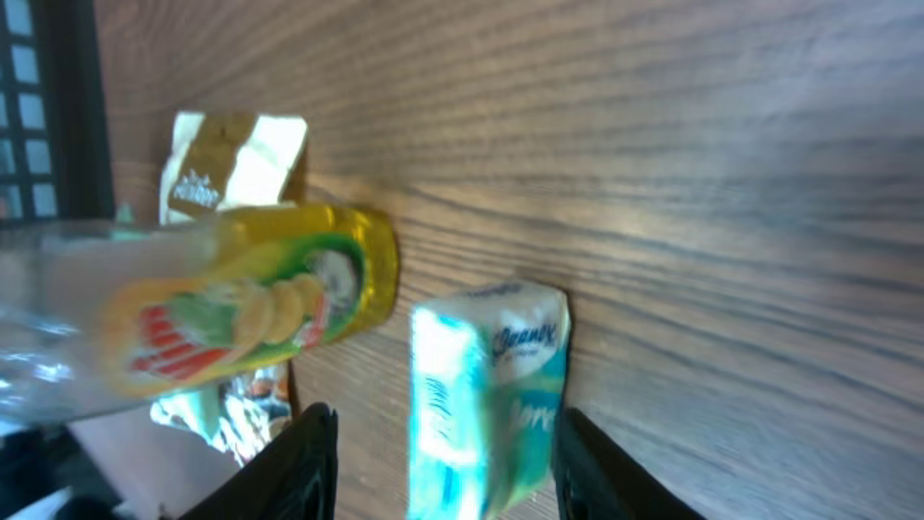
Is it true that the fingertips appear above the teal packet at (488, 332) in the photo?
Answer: no
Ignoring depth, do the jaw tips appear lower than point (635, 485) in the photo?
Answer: no
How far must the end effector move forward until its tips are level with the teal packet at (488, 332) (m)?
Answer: 0.035
